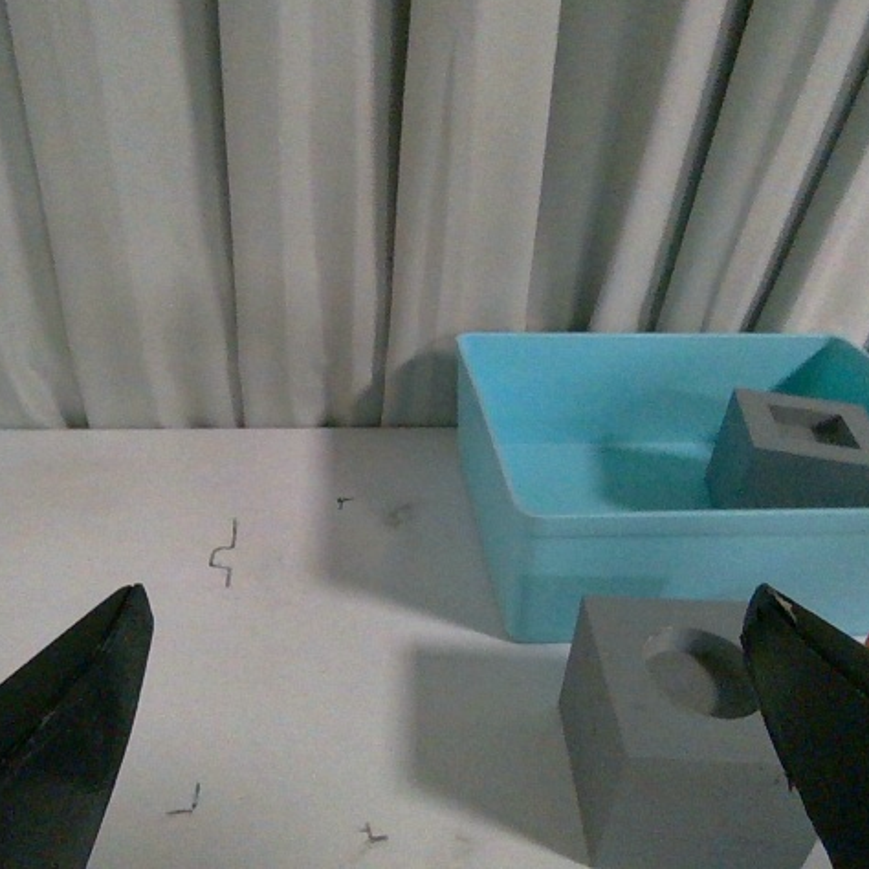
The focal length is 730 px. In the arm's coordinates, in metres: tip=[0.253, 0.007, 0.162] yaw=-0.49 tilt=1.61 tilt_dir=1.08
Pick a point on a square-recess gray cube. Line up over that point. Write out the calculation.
Square-recess gray cube: at (789, 451)
Where the gripper would land: below the picture
Gap right in the picture ≈ 0.271 m
Gap up in the picture ≈ 0.328 m
Picture right, in the arm's axes = (cos(yaw), sin(yaw)) = (cos(-0.49), sin(-0.49)) = (0.882, -0.471)
Picture up, in the arm's axes = (-sin(yaw), cos(yaw)) = (0.471, 0.882)
Move = gap right × picture right + gap up × picture up = 0.271 × (0.882, -0.471) + 0.328 × (0.471, 0.882) = (0.394, 0.162) m
Target = tip + move = (0.253, 0.007) + (0.394, 0.162) = (0.647, 0.169) m
Distance to move = √(0.394² + 0.162²) = 0.426 m
Lined up before the move (within 0.02 m)? 0.426 ≥ 0.02, so no
